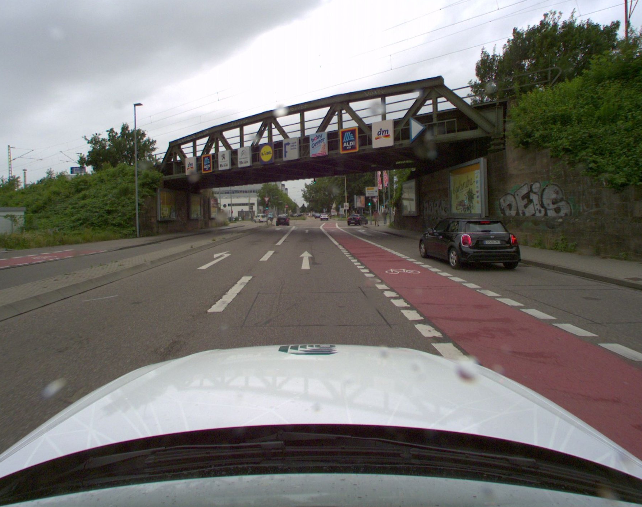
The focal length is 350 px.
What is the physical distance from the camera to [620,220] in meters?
10.1

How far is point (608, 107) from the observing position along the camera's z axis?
11.8 meters

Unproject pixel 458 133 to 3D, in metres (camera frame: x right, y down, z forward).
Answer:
(6.95, -6.09, 17.62)

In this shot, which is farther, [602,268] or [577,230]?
[577,230]

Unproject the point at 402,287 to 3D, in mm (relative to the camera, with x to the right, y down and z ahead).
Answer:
(1639, 666, 7381)

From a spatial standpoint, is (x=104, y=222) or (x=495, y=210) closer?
(x=495, y=210)

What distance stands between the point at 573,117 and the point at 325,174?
20.5 m

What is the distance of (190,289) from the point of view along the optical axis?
7.25 metres

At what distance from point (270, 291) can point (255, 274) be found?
1.86m

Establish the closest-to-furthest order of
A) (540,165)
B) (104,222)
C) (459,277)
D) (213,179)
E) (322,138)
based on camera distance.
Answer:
(459,277) < (540,165) < (322,138) < (104,222) < (213,179)

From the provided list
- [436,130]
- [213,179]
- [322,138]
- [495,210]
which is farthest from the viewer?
[213,179]

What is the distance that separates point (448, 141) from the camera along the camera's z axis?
17.9 metres

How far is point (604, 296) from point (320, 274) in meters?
5.62

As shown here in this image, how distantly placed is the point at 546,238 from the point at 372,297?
977cm

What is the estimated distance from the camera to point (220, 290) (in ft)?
23.3

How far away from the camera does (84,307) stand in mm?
5776

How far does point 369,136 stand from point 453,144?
16.9 ft

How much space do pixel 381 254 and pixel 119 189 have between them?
23.5 m

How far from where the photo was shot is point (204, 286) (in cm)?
760

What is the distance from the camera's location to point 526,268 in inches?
389

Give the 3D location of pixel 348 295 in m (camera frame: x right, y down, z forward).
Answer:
(0.49, 0.76, 6.77)

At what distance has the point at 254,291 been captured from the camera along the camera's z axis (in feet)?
23.2

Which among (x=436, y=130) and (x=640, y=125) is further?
(x=436, y=130)
